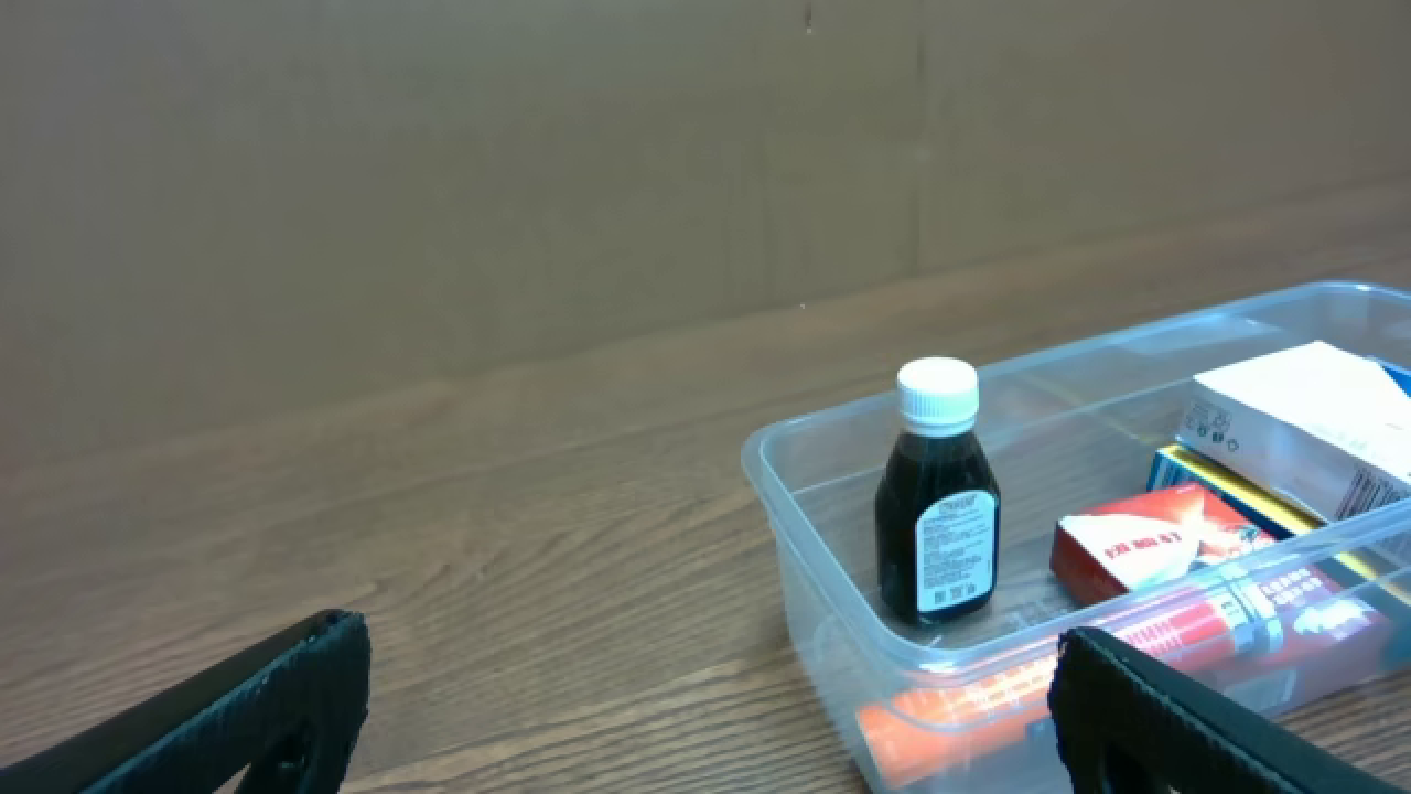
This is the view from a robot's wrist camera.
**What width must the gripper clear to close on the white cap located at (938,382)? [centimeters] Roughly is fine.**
Somewhere near 3 cm.

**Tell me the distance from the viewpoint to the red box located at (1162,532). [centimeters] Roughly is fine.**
It's roughly 30 cm from the lens.

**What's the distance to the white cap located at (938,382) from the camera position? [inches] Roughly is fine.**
I'd estimate 11 in.

